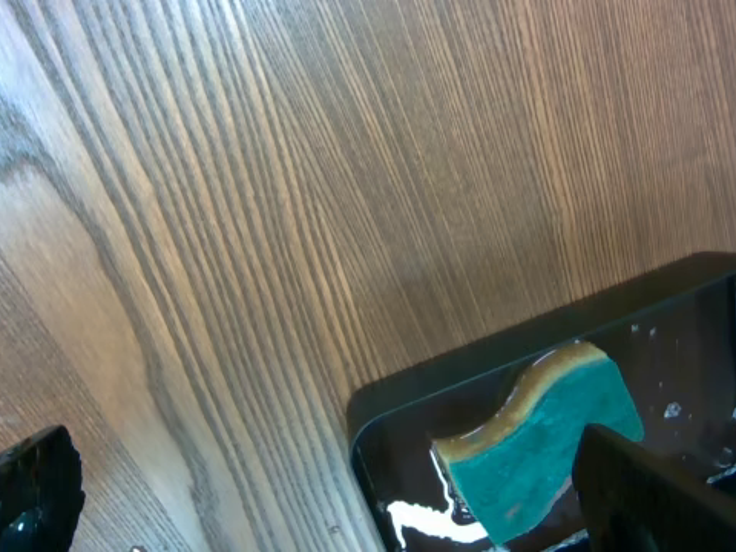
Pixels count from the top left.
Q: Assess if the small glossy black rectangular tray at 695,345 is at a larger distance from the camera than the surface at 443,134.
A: yes
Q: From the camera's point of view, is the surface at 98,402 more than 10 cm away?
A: yes
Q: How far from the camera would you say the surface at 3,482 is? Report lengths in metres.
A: approximately 0.07 m
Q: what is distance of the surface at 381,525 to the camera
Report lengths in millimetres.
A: approximately 305 mm
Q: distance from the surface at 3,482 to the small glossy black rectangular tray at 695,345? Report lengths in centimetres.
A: approximately 37 cm
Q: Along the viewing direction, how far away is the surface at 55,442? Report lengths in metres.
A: approximately 0.09 m
